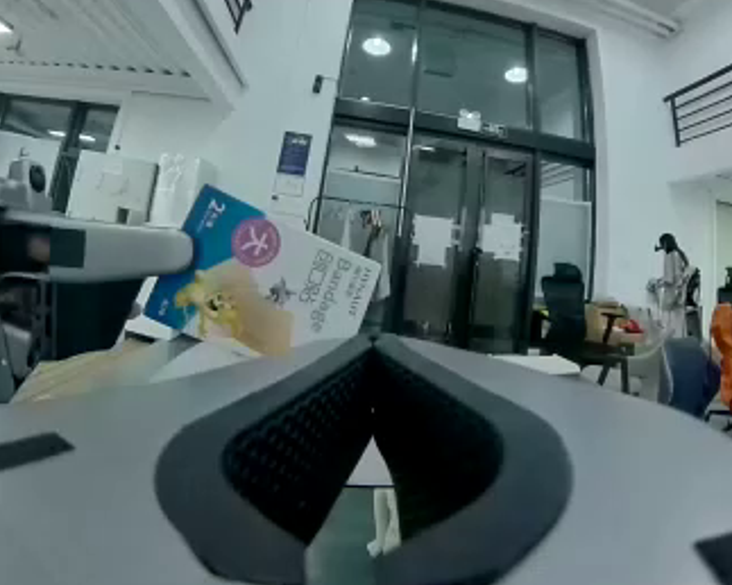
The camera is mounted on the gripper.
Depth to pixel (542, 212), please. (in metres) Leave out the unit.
3.81
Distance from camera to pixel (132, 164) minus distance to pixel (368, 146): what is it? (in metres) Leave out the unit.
-0.79
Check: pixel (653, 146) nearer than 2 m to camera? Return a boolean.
False
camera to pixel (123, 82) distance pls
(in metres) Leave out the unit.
2.91
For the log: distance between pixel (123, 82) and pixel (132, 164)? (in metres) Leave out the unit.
1.23
